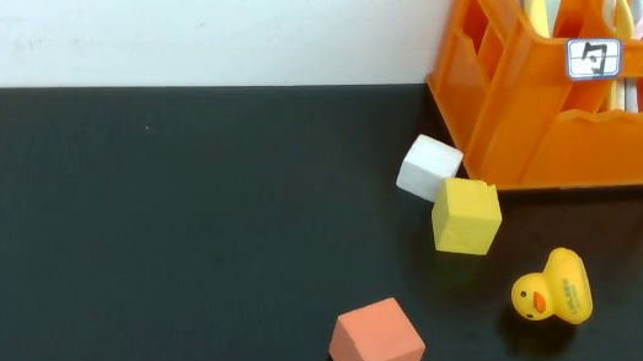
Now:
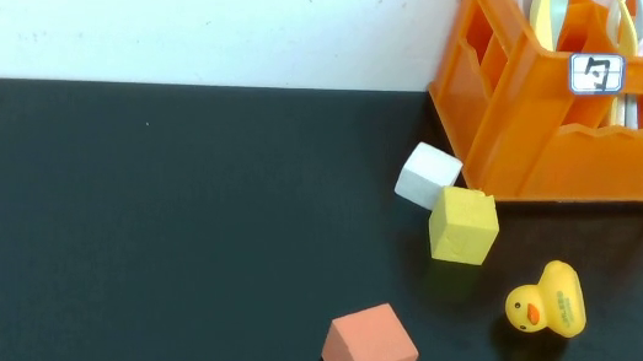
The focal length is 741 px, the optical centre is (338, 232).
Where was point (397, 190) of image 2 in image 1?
[399, 184]
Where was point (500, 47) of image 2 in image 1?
[496, 35]
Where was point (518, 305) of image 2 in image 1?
[524, 293]
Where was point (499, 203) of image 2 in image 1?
[502, 192]
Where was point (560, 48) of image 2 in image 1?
[556, 34]
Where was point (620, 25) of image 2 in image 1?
[616, 8]
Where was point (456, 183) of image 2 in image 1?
[458, 174]
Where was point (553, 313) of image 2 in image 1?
[560, 301]
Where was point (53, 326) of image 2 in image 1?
[60, 332]
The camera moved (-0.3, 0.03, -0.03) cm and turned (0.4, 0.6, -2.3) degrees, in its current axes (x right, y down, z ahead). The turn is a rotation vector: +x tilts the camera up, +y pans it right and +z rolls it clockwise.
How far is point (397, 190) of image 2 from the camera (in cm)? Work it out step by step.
Match in image 1: (399, 184)
Lens distortion: small
With the camera's turn undone = (399, 184) rotated by (-0.4, -0.6, 2.3) degrees = (393, 192)
Shift in x = 393 − 397 = -4 px, too small to triangulate
Estimated depth ≈ 56.9 cm
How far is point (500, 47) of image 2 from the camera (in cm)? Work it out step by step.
Match in image 1: (496, 35)
Lens distortion: small
With the camera's turn undone = (496, 35) rotated by (-0.4, -0.6, 2.3) degrees = (495, 47)
Shift in x = 495 − 500 = -5 px, too small to triangulate
Estimated depth ≈ 54.2 cm
